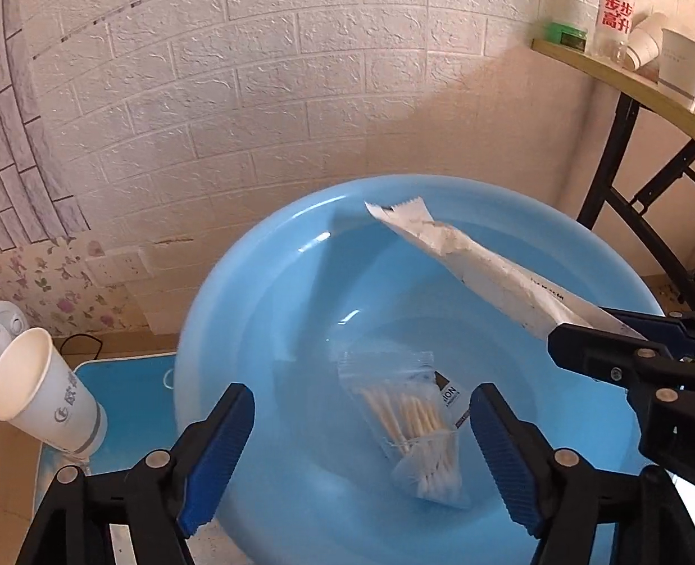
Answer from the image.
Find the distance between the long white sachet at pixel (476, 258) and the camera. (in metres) Its depth is about 0.159m.
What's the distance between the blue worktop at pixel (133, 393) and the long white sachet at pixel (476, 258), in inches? Roughly 10.2in.
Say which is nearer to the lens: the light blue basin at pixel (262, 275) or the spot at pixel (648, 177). Pretty sure it's the light blue basin at pixel (262, 275).
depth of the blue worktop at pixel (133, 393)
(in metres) Estimated at 0.223m.
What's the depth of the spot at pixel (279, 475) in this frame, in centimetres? 13.3cm, roughly.
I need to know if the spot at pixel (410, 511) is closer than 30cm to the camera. Yes
